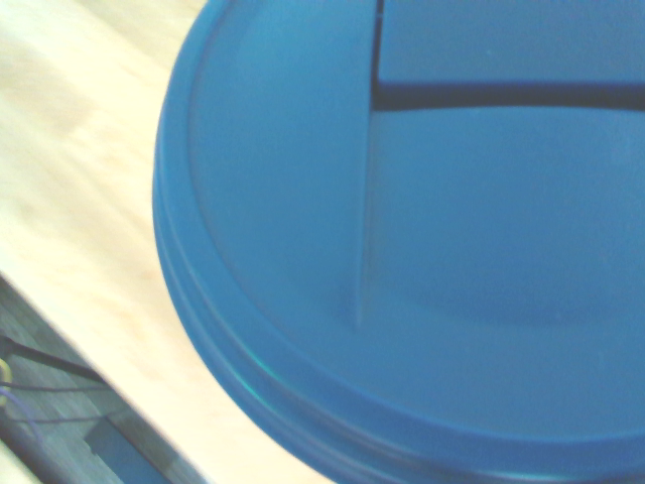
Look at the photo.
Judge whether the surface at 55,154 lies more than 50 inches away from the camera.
no

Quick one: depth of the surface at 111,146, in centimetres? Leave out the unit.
48.2

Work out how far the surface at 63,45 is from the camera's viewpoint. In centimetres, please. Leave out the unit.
51.5

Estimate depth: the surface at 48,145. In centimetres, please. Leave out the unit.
49.0

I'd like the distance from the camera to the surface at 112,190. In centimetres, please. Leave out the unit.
47.1

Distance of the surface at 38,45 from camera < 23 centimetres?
no

